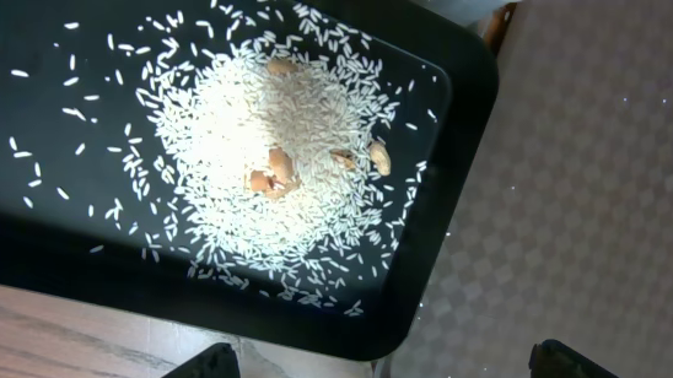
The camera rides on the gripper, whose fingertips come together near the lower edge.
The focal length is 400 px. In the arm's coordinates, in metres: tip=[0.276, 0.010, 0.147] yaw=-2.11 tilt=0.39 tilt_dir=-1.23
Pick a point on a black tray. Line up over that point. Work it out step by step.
Black tray: at (42, 238)
Where the gripper would land: (317, 236)
Gap right in the image ~ -0.146 m
Gap up in the image ~ 0.004 m
Image right, in the arm's axes = (cos(yaw), sin(yaw)) = (cos(-2.11), sin(-2.11)) = (-0.513, -0.858)
Image up, in the arm's axes = (-sin(yaw), cos(yaw)) = (0.858, -0.513)
Move = gap right * image right + gap up * image up = -0.146 * (-0.513, -0.858) + 0.004 * (0.858, -0.513) = (0.078, 0.123) m
Target = tip + move = (0.276, 0.010) + (0.078, 0.123) = (0.354, 0.133) m
Length of the move = sqrt(0.078**2 + 0.123**2) = 0.146 m
Already lined up (within 0.02 m)? 0.146 >= 0.02, so no
